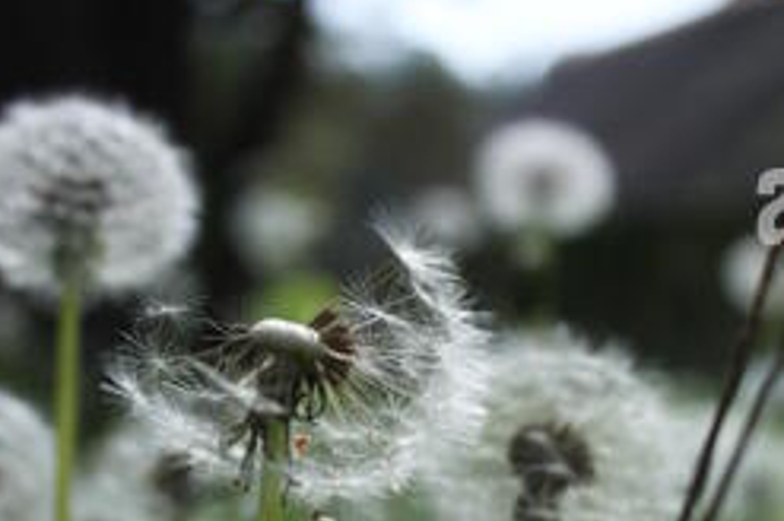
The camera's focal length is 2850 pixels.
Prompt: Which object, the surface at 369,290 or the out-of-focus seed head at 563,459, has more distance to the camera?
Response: out-of-focus seed head at 563,459

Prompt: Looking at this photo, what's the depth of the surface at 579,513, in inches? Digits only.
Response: 19

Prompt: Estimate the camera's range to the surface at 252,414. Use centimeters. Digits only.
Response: 38

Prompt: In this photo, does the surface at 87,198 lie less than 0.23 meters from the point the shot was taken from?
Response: no

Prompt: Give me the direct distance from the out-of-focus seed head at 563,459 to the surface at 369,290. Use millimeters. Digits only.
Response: 88

